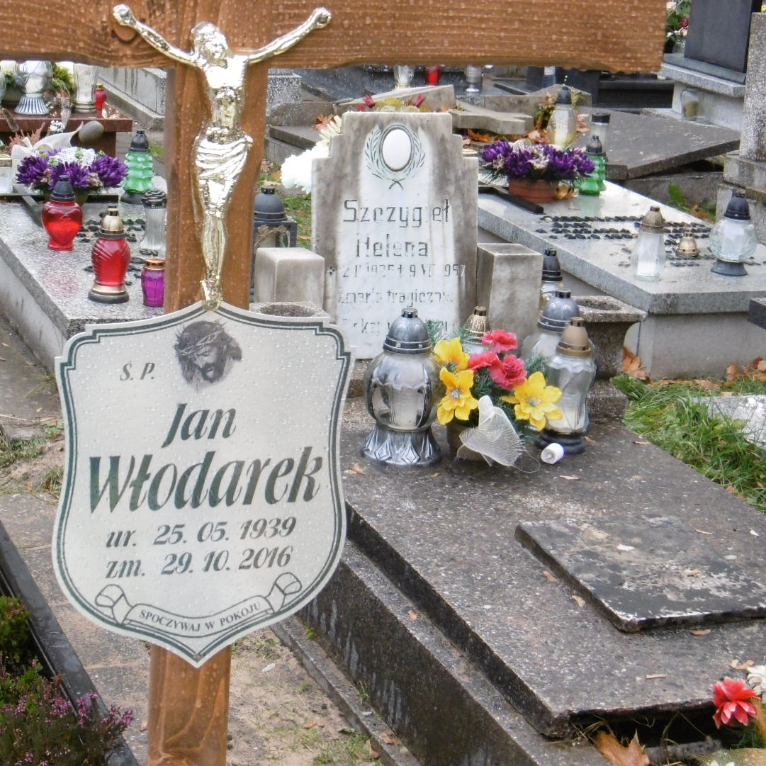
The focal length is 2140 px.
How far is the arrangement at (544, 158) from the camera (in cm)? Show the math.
Edge pixels: (481, 157), (594, 167)
Actual size: about 37.4 cm
Size in the image = sqrt((594 - 481)^2 + (167 - 157)^2) = 113 px
Distance = focal length * actual size / size in the image = 2140 * 37.4 / 113 = 708.3 cm
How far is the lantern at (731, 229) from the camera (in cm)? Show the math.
Edge pixels: (738, 191), (732, 276)
Actual size: about 25.5 cm
Size in the image = sqrt((738 - 732)^2 + (276 - 191)^2) = 85 px
Distance = focal length * actual size / size in the image = 2140 * 25.5 / 85 = 642.0 cm
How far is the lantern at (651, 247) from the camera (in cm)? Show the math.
Edge pixels: (659, 207), (644, 279)
Actual size: about 22.6 cm
Size in the image = sqrt((659 - 644)^2 + (279 - 207)^2) = 74 px
Distance = focal length * actual size / size in the image = 2140 * 22.6 / 74 = 653.6 cm
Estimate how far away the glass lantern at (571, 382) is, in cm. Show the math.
Edge pixels: (581, 318), (564, 453)
Actual size: about 28.7 cm
Size in the image = sqrt((581 - 564)^2 + (453 - 318)^2) = 136 px
Distance = focal length * actual size / size in the image = 2140 * 28.7 / 136 = 451.6 cm
